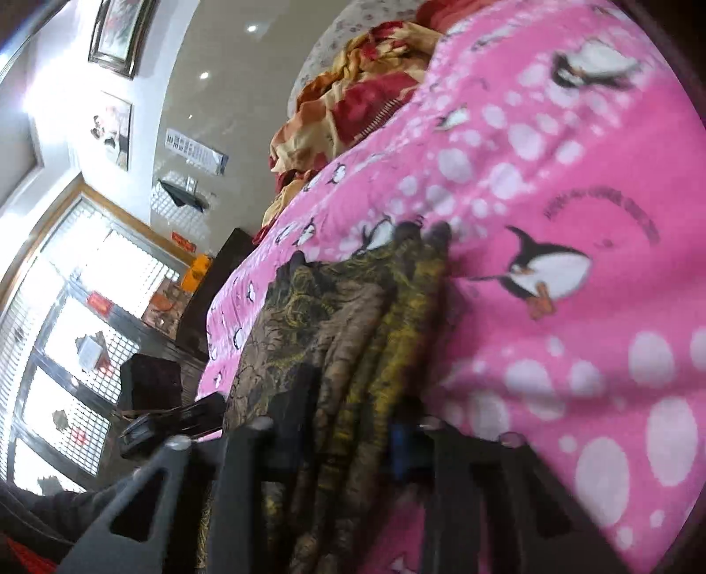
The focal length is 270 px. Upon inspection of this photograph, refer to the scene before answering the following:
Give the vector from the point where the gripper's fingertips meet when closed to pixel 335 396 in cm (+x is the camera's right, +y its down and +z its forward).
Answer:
(-0.4, -0.2, -3.6)

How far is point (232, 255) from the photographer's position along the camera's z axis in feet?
6.041

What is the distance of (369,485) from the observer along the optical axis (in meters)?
0.077

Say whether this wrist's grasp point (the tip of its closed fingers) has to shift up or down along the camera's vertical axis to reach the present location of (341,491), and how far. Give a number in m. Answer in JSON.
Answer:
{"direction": "down", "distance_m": 0.032}

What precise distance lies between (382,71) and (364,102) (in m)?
0.102

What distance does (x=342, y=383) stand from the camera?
9.5 centimetres

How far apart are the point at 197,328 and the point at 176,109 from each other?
1.444 metres

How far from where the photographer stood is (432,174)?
0.451ft

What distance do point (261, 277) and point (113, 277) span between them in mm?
2582

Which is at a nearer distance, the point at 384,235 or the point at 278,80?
the point at 384,235

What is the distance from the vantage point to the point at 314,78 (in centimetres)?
65.7

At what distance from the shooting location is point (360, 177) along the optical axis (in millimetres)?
215

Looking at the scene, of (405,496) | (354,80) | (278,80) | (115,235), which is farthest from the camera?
(115,235)

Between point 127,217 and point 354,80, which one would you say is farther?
point 127,217

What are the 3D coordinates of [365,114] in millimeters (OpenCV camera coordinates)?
(59, -460, 553)

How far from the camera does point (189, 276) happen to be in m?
1.663

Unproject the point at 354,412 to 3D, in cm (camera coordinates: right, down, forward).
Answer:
(0.5, 4.0, 9.1)

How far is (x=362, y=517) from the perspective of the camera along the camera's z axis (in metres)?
0.074

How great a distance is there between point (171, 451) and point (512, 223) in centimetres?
14.7

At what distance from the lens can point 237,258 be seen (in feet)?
6.120

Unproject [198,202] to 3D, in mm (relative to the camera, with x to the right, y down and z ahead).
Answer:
(-1090, -751, 1754)

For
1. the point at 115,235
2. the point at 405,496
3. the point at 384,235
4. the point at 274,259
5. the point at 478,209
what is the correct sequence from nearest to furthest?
the point at 405,496
the point at 478,209
the point at 384,235
the point at 274,259
the point at 115,235

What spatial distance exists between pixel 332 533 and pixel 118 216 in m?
3.186

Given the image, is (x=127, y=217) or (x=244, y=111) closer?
(x=244, y=111)

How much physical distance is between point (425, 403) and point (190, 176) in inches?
80.19

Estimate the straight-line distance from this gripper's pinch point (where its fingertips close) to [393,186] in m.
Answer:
0.124

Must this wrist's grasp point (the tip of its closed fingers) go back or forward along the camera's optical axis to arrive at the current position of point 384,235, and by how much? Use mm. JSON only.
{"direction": "forward", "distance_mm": 56}
